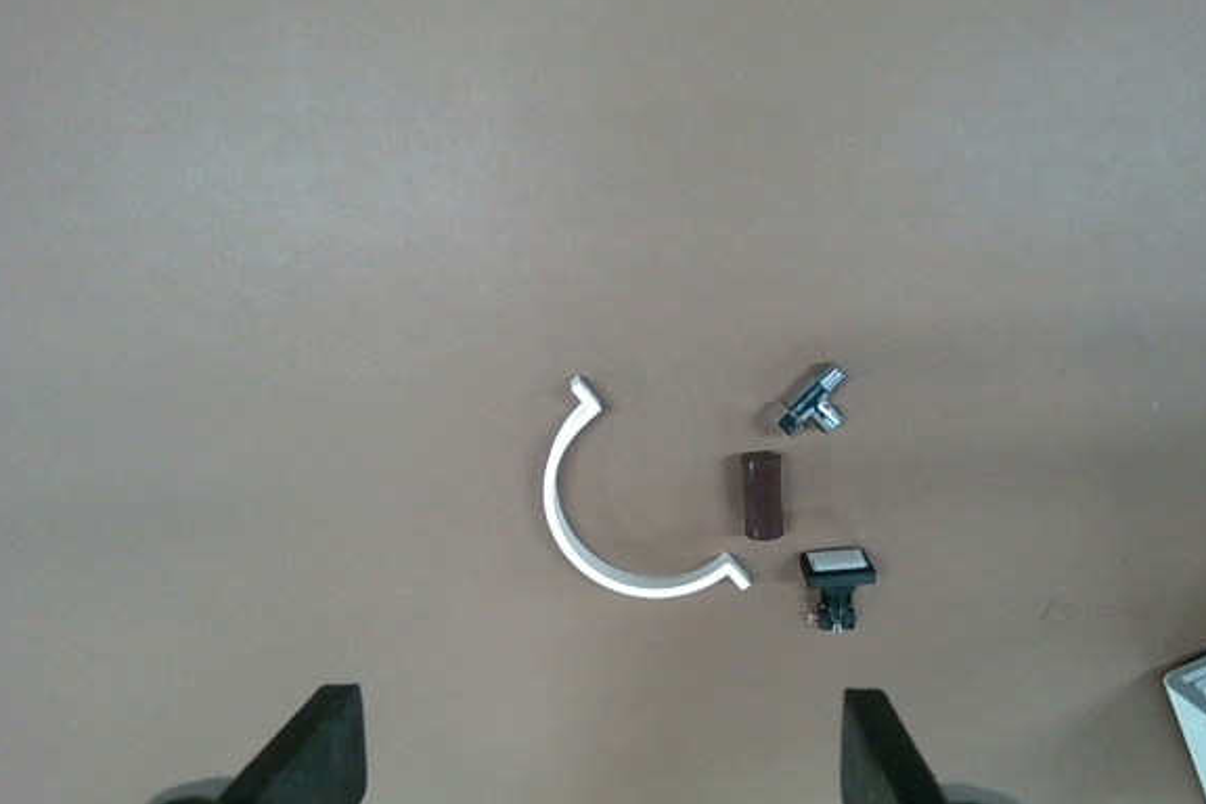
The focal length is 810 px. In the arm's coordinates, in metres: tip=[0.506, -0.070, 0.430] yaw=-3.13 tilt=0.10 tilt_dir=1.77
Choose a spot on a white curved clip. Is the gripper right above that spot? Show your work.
White curved clip: at (654, 587)
Going straight down, the gripper lands at: (628, 405)
Gap right in the picture ≈ 0.015 m
Gap up in the picture ≈ -0.136 m
Picture right, in the arm's axes = (cos(yaw), sin(yaw)) = (cos(-3.13), sin(-3.13)) = (-1.000, -0.012)
Picture up, in the arm's axes = (-sin(yaw), cos(yaw)) = (0.012, -1.000)
Move = gap right * picture right + gap up * picture up = 0.015 * (-1.000, -0.012) + (-0.136) * (0.012, -1.000) = (-0.017, 0.136) m
Goal = tip + move = (0.506, -0.070) + (-0.017, 0.136) = (0.489, 0.066) m
Distance to move = sqrt((-0.017)^2 + 0.136^2) = 0.137 m
Lined up (within 0.02 m)? 0.137 >= 0.02, so no
